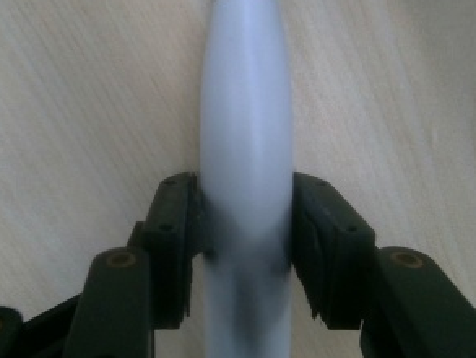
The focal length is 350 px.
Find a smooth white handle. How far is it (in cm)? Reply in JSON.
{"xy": [246, 121], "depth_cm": 8.0}
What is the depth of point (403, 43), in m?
0.11
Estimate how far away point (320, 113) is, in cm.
10.9
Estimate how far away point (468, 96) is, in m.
0.11
